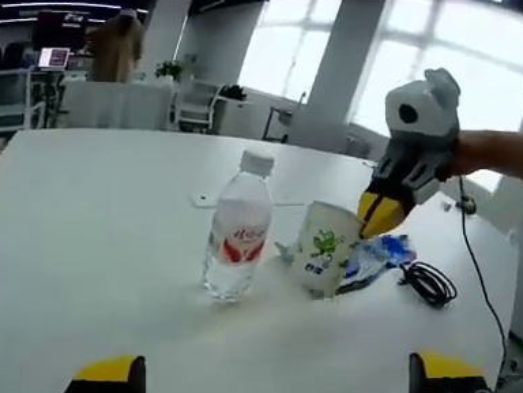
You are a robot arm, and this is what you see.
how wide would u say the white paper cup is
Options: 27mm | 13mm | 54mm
54mm
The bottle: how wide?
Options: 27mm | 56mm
56mm
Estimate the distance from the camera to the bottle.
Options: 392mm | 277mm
277mm
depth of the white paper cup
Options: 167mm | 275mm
275mm
